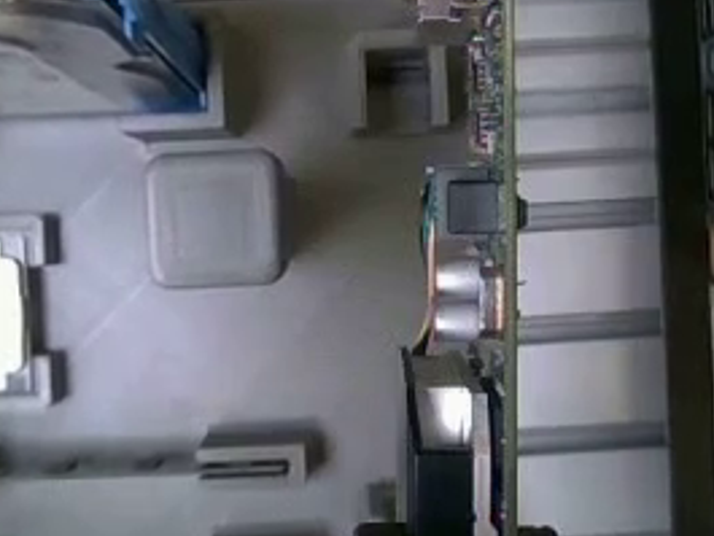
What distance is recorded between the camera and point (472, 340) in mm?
157

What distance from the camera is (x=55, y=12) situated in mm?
226

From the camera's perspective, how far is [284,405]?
1.211 ft

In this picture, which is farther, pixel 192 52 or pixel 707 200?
pixel 707 200

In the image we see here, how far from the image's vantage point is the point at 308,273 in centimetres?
36.7

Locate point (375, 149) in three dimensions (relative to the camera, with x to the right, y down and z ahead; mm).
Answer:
(7, -41, 364)

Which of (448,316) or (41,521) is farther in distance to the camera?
(41,521)

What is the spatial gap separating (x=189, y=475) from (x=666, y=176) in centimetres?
19.0

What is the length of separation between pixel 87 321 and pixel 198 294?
0.039 m

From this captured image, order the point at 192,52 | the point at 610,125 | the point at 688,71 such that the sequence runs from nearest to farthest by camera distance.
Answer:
the point at 192,52 < the point at 688,71 < the point at 610,125

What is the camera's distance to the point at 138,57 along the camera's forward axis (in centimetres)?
26.8

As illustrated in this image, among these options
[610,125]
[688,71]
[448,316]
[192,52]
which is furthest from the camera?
[610,125]

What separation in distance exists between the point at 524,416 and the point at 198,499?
0.116m

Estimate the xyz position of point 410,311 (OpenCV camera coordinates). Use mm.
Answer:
(19, 15, 367)

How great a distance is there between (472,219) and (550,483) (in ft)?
0.783

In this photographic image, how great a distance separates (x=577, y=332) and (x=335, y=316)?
0.279ft

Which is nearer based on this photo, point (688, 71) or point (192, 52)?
point (192, 52)

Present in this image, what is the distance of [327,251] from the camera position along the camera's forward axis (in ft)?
1.203

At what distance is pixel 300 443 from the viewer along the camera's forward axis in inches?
13.70

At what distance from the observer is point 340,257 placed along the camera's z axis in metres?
0.367

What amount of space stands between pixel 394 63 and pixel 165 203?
0.133 m

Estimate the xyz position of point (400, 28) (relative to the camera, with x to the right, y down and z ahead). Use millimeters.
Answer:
(15, -82, 363)

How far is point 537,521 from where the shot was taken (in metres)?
0.374
